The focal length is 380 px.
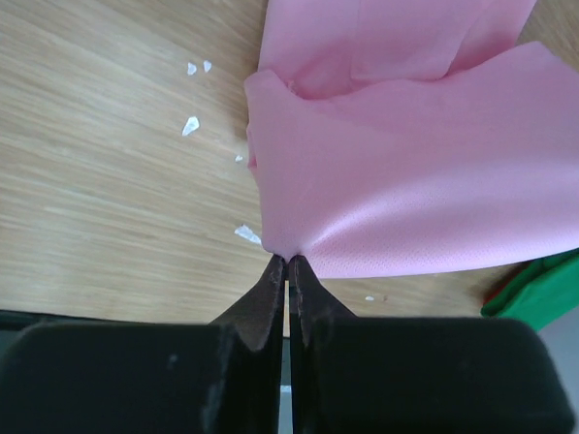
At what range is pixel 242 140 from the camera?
298mm

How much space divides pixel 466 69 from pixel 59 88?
0.960ft

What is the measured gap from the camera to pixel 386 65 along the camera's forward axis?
0.907 ft

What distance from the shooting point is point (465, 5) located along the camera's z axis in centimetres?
27.1

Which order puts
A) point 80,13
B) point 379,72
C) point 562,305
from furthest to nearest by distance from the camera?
point 562,305 > point 379,72 > point 80,13

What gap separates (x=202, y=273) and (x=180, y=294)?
0.114ft

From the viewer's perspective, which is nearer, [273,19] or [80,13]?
[80,13]

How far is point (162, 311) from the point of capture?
15.61 inches

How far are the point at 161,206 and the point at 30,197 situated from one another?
0.090m

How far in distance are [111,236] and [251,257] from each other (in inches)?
5.20

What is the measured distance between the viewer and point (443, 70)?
11.44 inches

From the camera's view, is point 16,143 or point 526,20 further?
point 526,20

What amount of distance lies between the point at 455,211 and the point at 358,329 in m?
0.159

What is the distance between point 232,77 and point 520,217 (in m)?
0.198

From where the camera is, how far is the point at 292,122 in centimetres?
21.1

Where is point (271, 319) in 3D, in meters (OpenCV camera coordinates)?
(-0.004, 0.022, 0.083)

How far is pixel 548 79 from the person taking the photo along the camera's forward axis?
0.263 m

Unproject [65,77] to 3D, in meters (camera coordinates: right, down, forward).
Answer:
(-0.136, -0.085, 0.231)

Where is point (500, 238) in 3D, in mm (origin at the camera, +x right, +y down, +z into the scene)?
(100, 10, 177)

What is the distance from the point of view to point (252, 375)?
0.048m

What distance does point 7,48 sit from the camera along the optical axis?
21.3cm

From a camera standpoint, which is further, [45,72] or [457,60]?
[457,60]

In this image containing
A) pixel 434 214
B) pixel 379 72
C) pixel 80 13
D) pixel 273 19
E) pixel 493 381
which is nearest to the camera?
pixel 493 381
